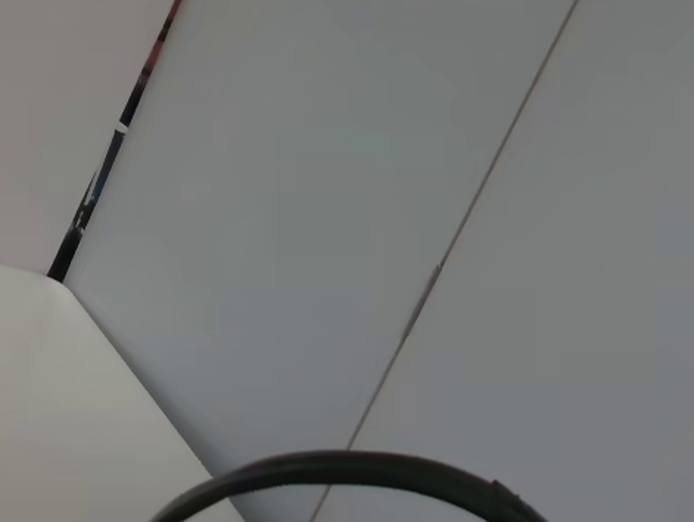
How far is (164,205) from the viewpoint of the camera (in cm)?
73.0

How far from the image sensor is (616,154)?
0.443 meters

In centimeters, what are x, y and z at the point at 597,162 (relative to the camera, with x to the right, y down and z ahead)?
(12.7, -5.0, 45.1)

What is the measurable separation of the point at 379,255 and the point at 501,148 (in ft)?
0.337

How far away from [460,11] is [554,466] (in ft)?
0.897

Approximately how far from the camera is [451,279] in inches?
19.86

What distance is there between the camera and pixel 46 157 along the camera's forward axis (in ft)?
2.519

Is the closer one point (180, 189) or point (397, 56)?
point (397, 56)

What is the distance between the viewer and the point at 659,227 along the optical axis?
42.0 centimetres

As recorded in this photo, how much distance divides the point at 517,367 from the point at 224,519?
0.705 ft

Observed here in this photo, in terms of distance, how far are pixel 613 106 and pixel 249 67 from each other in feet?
1.047

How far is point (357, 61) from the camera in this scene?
59.6cm

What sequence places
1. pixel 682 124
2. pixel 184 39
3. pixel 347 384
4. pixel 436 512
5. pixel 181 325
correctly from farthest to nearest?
pixel 184 39 → pixel 181 325 → pixel 347 384 → pixel 436 512 → pixel 682 124

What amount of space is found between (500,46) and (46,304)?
444 mm

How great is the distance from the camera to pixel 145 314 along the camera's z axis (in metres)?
0.720

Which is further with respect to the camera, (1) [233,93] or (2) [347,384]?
(1) [233,93]

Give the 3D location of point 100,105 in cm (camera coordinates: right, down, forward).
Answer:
(-20.9, -13.2, 77.2)

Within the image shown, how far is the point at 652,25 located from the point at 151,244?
0.439m

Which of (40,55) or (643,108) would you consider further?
(40,55)

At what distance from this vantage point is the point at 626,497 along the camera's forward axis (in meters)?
0.406

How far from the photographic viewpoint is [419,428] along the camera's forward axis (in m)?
0.501

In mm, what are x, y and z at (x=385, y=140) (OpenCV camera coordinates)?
(24, -76, 562)

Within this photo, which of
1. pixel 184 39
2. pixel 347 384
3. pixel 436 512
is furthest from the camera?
pixel 184 39
